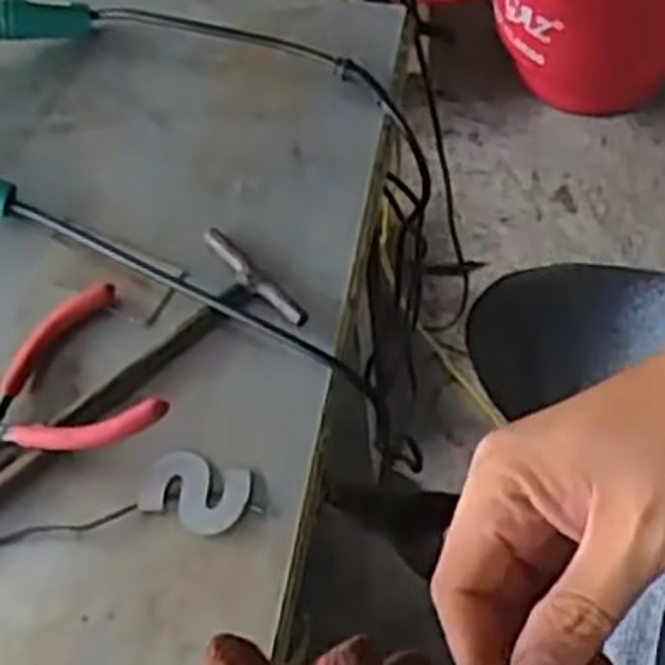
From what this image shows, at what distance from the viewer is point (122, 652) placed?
0.519 meters

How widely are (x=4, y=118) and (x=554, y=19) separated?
0.885 metres

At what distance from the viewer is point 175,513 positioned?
1.799ft

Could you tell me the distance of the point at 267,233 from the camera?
621mm

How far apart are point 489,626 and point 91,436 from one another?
26.7 cm

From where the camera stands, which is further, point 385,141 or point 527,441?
point 385,141

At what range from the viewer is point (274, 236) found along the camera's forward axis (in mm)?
619

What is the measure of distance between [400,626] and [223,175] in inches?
30.51

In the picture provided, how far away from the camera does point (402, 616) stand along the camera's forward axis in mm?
1280

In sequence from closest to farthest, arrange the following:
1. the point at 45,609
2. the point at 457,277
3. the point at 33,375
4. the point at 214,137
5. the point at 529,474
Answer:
the point at 529,474 → the point at 45,609 → the point at 33,375 → the point at 214,137 → the point at 457,277

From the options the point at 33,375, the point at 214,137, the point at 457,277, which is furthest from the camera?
the point at 457,277

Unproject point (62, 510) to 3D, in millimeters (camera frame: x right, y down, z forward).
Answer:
(-136, 90, 554)

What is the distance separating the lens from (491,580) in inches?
13.53

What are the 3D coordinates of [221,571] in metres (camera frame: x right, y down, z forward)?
(-0.055, 0.118, 0.535)

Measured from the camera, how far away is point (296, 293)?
59.9 centimetres

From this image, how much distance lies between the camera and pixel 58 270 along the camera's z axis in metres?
0.622

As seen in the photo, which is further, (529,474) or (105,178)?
(105,178)

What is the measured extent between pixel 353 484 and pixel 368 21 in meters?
0.710

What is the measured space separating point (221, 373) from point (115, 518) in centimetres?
9.5

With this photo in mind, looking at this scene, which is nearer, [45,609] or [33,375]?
[45,609]

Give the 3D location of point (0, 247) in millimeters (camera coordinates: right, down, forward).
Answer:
(-189, -49, 632)

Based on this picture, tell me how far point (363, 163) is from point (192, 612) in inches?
10.98

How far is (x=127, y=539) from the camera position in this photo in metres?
0.542
